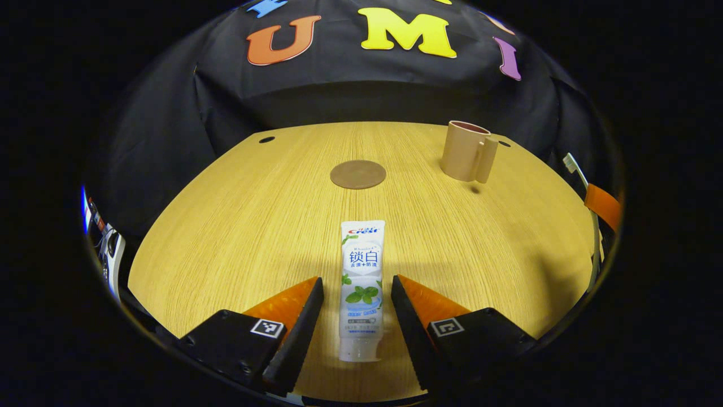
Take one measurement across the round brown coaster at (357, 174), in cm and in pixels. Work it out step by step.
Actual span ≈ 9.0 cm
Edge pixels: (330, 174), (385, 174)
Apparent span = 385 - 330 = 55 px
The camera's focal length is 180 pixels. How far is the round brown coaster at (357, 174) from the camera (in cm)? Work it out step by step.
Distance from the camera = focal length × actual span / apparent span = 180 × 9.0 / 55 = 29.5 cm
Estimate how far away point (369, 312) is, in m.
0.118
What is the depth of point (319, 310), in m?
0.133
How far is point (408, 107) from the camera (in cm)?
52.0
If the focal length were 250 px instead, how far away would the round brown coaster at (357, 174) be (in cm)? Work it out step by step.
Distance from the camera = focal length × actual span / apparent span = 250 × 9.0 / 55 = 40.9 cm
